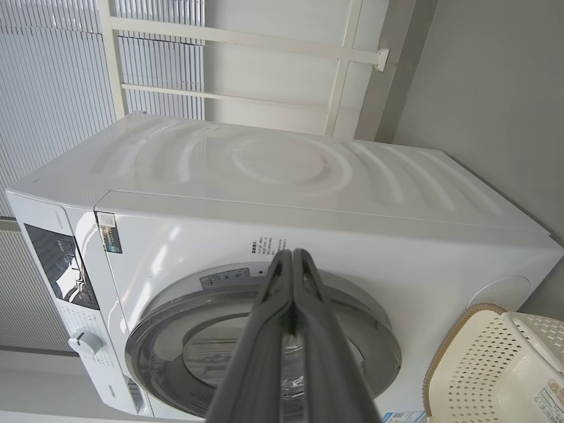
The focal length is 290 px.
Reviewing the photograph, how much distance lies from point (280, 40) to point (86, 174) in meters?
0.89

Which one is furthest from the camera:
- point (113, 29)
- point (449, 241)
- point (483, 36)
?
point (113, 29)

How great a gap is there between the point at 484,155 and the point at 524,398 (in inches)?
19.07

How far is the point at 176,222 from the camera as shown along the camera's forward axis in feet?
1.25

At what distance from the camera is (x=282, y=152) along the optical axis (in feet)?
1.99

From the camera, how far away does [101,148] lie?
51.9 centimetres

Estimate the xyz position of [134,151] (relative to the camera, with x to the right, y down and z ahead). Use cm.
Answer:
(-26.6, -10.8, 52.0)

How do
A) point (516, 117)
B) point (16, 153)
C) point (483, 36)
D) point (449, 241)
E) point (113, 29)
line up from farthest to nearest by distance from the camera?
1. point (16, 153)
2. point (113, 29)
3. point (483, 36)
4. point (516, 117)
5. point (449, 241)

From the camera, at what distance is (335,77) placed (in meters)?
1.14

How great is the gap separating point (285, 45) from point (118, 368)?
1.10 metres

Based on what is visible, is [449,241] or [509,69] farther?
[509,69]

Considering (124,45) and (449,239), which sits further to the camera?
(124,45)

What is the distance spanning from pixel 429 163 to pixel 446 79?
12.21 inches

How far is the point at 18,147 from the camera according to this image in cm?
131.4

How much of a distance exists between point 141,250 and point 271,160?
0.937 ft

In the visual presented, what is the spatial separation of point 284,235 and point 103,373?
0.50 metres

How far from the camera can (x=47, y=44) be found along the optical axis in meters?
1.11

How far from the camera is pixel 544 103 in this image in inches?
19.48

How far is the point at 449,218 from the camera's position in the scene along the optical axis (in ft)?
1.48

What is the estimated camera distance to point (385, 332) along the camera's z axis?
1.411ft

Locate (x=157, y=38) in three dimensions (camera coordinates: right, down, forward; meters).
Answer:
(-0.484, -0.673, 1.103)

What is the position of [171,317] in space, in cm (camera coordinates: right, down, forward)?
(-15.8, 15.3, 41.2)
